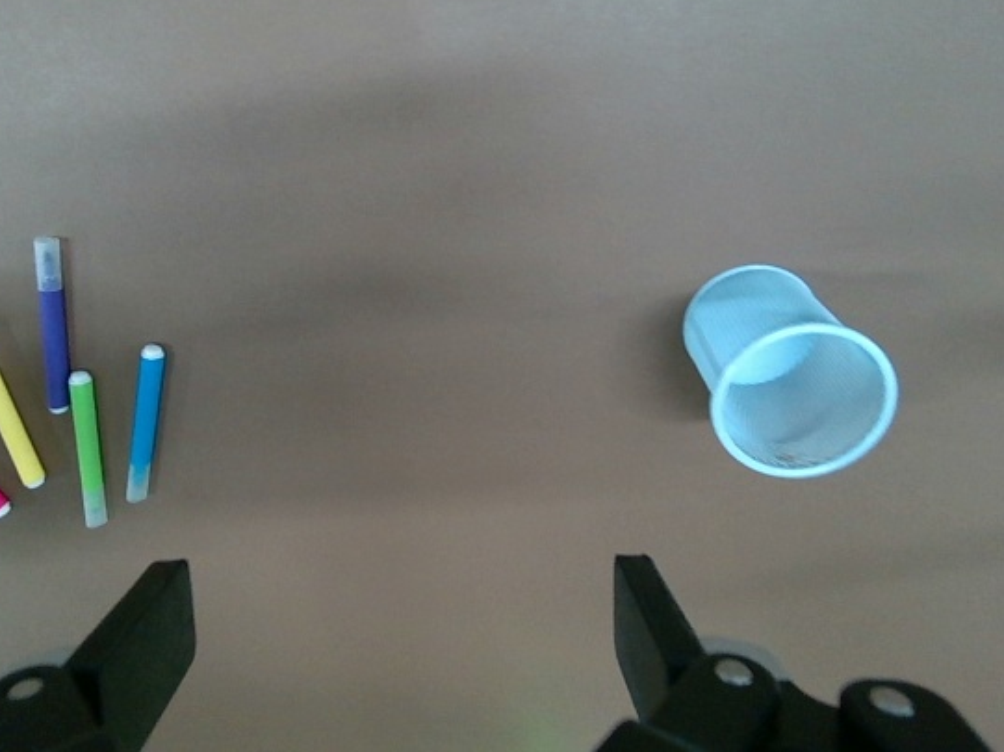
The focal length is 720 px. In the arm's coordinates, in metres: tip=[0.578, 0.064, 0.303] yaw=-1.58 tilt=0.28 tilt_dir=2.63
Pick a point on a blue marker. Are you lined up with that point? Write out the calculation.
Blue marker: pixel (153, 366)
Going straight down, the gripper lands at: (495, 231)
Gap right in the picture ≈ -0.235 m
Gap up in the picture ≈ -0.097 m
Picture right, in the arm's axes = (cos(yaw), sin(yaw)) = (cos(-1.58), sin(-1.58)) = (-0.009, -1.000)
Picture up, in the arm's axes = (-sin(yaw), cos(yaw)) = (1.000, -0.009)
Move = gap right * picture right + gap up * picture up = -0.235 * (-0.009, -1.000) + (-0.097) * (1.000, -0.009) = (-0.095, 0.236) m
Goal = tip + move = (0.578, 0.064) + (-0.095, 0.236) = (0.483, 0.300) m
Distance to move = sqrt((-0.095)^2 + 0.236^2) = 0.254 m
Lined up (within 0.02 m)? 0.254 >= 0.02, so no
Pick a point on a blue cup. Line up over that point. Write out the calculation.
Blue cup: pixel (804, 390)
Going straight down, the gripper lands at: (495, 231)
Gap right in the picture ≈ 0.188 m
Gap up in the picture ≈ -0.085 m
Picture right, in the arm's axes = (cos(yaw), sin(yaw)) = (cos(-1.58), sin(-1.58)) = (-0.009, -1.000)
Picture up, in the arm's axes = (-sin(yaw), cos(yaw)) = (1.000, -0.009)
Move = gap right * picture right + gap up * picture up = 0.188 * (-0.009, -1.000) + (-0.085) * (1.000, -0.009) = (-0.087, -0.187) m
Goal = tip + move = (0.578, 0.064) + (-0.087, -0.187) = (0.491, -0.123) m
Distance to move = sqrt((-0.087)^2 + (-0.187)^2) = 0.206 m
Lined up to begin with (within 0.02 m)? 0.206 >= 0.02, so no
